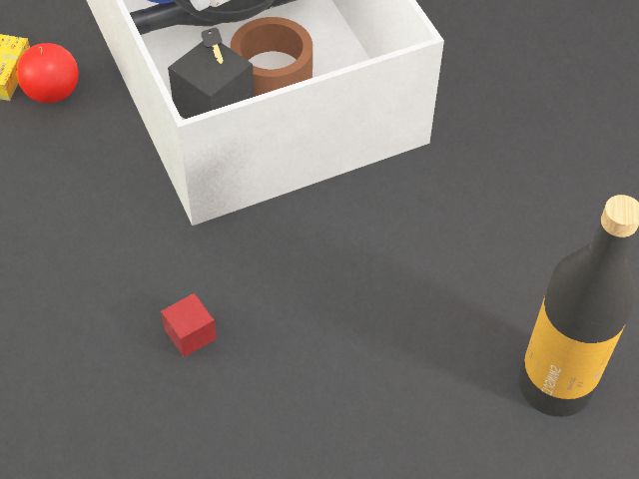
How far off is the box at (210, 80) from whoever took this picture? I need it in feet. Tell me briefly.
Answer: Depth: 4.2 ft.
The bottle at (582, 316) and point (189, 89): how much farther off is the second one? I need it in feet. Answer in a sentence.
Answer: I'd say 1.0 ft.
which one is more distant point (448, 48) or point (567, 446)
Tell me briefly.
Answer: Point (448, 48), I'd say.
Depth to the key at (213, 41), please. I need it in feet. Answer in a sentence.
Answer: It's roughly 4.2 ft from the lens.
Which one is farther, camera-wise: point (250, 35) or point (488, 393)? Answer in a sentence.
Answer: It would be point (250, 35).
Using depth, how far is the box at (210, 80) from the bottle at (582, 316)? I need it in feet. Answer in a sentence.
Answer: I'd say 1.7 ft.
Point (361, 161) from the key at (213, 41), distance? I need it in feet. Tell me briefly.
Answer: roughly 0.7 ft
